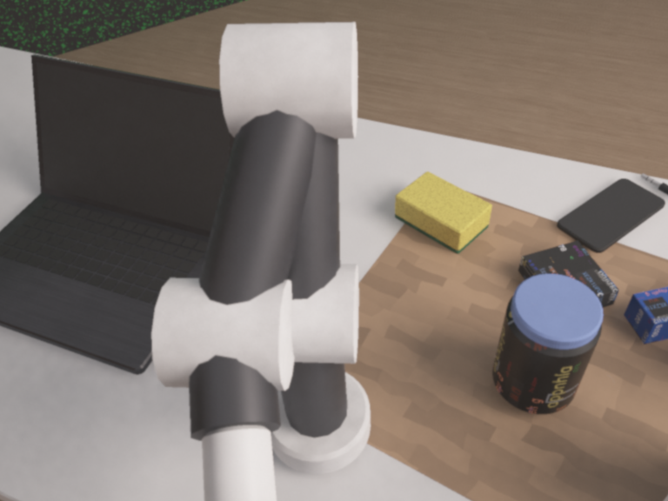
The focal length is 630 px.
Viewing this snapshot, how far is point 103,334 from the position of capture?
0.717 metres

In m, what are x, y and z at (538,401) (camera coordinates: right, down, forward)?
(0.199, 0.146, 0.609)

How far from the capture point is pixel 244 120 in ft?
1.378

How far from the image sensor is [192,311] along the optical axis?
16.53 inches

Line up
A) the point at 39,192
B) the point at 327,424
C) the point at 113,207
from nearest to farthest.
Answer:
the point at 327,424, the point at 113,207, the point at 39,192

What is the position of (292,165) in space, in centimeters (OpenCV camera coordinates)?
(-2.8, -5.7, 41.9)

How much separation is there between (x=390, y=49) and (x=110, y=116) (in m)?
2.065

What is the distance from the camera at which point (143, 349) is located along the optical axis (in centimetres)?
70.0

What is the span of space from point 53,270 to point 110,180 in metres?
0.141

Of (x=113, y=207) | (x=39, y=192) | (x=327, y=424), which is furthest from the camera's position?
(x=39, y=192)

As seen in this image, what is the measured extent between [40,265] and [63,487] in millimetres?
303

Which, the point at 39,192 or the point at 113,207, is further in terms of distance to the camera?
the point at 39,192

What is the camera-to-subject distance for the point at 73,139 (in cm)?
84.6

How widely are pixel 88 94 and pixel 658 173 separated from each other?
184.4cm

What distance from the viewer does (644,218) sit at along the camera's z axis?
805 mm

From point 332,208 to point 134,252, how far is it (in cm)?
43.3

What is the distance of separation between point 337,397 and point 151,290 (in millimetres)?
313

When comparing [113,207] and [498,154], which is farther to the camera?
[498,154]

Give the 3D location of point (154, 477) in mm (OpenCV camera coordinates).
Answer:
(-174, 219, 609)

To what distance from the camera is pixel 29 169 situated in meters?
0.959

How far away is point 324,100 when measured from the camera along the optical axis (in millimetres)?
405

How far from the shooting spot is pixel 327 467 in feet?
1.932
